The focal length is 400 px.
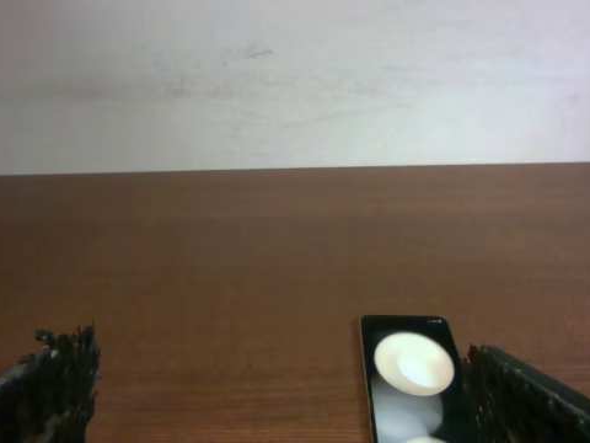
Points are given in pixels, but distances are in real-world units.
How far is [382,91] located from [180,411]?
0.477 metres

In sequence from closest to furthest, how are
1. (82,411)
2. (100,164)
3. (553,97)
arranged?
1. (82,411)
2. (553,97)
3. (100,164)

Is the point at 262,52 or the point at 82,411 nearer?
the point at 82,411

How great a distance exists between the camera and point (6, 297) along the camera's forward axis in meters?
0.380

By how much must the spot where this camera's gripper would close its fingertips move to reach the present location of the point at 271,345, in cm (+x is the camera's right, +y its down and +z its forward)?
(-1.7, 6.6, 22.7)

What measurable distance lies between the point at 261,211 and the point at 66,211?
0.862 feet

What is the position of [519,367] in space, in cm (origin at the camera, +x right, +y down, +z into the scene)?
(4.5, 2.9, 7.9)

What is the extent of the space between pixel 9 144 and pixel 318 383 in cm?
60.8

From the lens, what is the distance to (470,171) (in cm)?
59.7

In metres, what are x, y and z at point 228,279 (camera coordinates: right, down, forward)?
(-0.066, 0.058, 0.394)

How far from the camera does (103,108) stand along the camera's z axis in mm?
580

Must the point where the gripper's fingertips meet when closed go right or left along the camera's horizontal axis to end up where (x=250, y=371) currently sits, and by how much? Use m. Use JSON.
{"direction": "left", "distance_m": 0.032}

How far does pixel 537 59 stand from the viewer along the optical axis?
1.785 ft

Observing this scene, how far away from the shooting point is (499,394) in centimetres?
8.3

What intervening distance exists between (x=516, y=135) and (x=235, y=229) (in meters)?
0.442

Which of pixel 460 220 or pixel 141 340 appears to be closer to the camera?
pixel 141 340

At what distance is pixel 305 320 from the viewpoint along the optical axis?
0.344 meters

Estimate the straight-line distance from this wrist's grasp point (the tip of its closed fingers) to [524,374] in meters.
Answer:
0.050

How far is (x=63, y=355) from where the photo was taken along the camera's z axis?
0.277 feet

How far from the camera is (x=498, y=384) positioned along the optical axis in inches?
3.29

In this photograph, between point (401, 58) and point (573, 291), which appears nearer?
point (573, 291)

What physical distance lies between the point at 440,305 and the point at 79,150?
1.846 feet

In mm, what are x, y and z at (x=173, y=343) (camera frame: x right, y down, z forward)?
(-99, 100, 324)

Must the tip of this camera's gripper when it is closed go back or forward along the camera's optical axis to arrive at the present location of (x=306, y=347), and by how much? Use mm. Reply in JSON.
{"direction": "forward", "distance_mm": 223}

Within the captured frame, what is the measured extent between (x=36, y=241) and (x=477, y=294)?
0.485m

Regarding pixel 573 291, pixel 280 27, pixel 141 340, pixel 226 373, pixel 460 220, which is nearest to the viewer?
pixel 226 373

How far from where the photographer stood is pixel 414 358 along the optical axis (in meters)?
0.298
